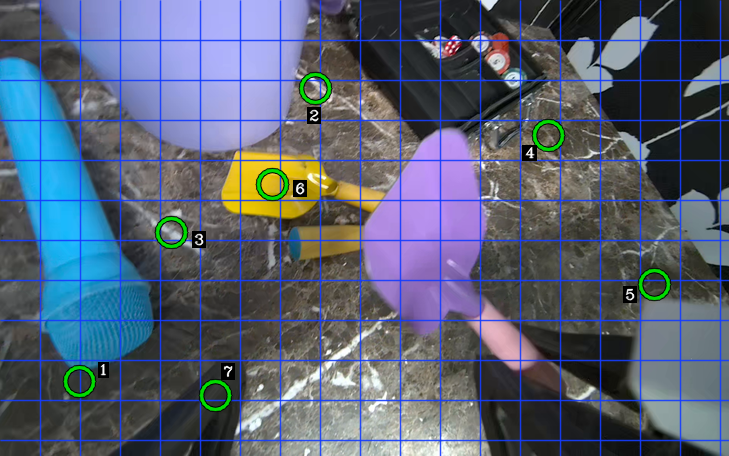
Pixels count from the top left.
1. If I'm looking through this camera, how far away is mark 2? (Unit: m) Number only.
0.317
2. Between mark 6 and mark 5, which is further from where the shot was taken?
mark 5
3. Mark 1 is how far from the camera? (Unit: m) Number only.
0.162
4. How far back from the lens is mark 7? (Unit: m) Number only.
0.077
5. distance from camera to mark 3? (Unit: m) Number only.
0.210
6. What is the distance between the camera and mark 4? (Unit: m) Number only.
0.434
